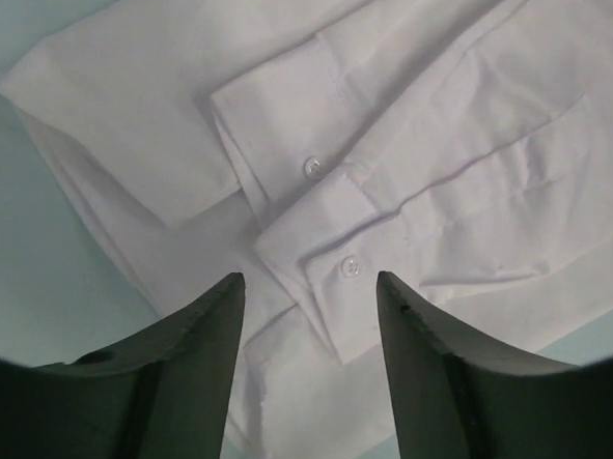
<question>I need the actual distance from the point at (339, 156) to the point at (67, 322), not the on-screen one.</question>
<answer>6.3 inches</answer>
<question>In three-dimensional space, how far apart are the white shirt at (478, 138) and the point at (539, 213)?</question>
<answer>2.3 inches</answer>
<question>What depth would a depth sensor at the camera report for the white shirt at (478, 138)?</question>
<answer>8.2 inches</answer>
<question>What's the length of the vector from the point at (103, 1) to the point at (488, 92)?</question>
<answer>7.3 inches</answer>
<question>How far is the point at (103, 1) from where the picture was taken?</question>
<answer>7.1 inches</answer>
<question>How far off is the point at (53, 191) from the point at (577, 33)?</question>
<answer>10.7 inches</answer>
<question>How far does the point at (539, 213) lie from the point of view of this shot?</question>
<answer>8.7 inches</answer>
